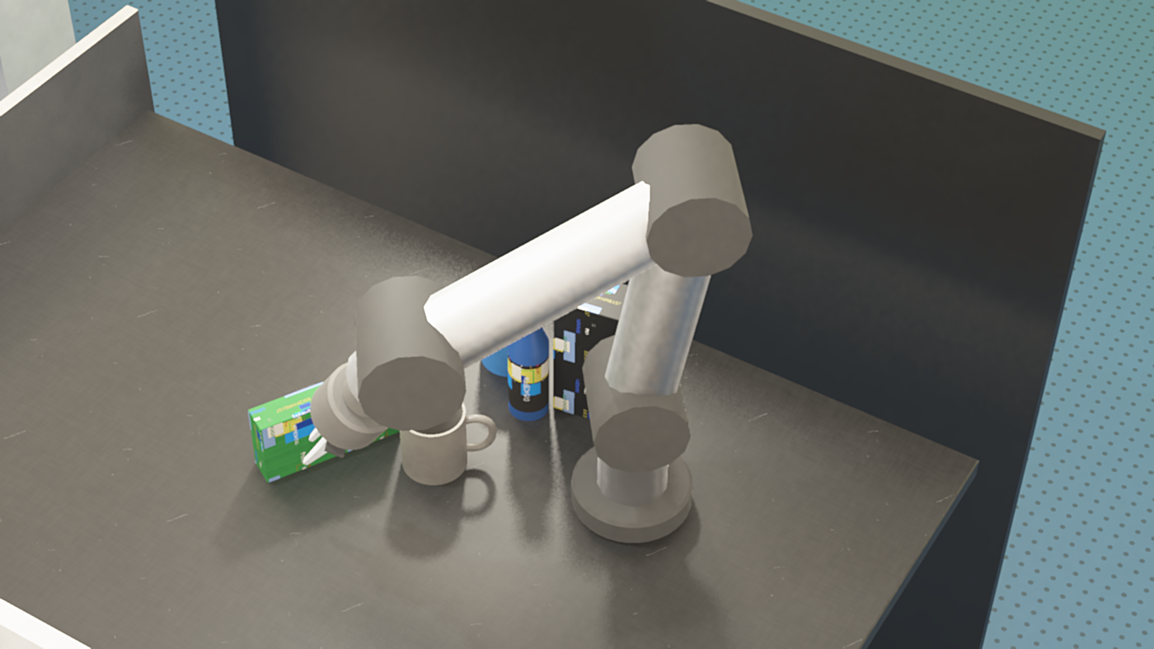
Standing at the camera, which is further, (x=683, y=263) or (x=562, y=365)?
(x=562, y=365)

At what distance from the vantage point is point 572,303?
215.7 centimetres

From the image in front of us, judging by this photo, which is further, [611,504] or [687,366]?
[687,366]

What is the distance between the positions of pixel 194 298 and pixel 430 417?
2.312 feet

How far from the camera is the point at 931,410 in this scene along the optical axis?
282.9cm

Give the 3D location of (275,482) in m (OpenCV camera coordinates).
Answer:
(-0.363, 0.190, 2.521)

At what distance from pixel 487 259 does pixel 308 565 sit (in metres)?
0.565

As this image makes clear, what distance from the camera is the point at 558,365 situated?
8.390 ft

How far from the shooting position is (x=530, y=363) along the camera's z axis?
8.294 feet

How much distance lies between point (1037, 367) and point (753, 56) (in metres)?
0.541

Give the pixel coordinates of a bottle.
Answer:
(529, 375)

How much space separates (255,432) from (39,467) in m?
0.279

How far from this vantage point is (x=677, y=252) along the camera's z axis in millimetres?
2155

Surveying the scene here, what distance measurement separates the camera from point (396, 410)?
2142mm

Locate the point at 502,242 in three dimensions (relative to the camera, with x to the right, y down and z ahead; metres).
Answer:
(-0.111, -0.122, 3.096)

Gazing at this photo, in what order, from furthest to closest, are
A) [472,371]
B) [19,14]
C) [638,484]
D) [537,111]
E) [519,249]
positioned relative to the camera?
1. [19,14]
2. [537,111]
3. [472,371]
4. [638,484]
5. [519,249]

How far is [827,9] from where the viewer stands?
4.513 metres

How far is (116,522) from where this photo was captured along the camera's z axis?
2472mm
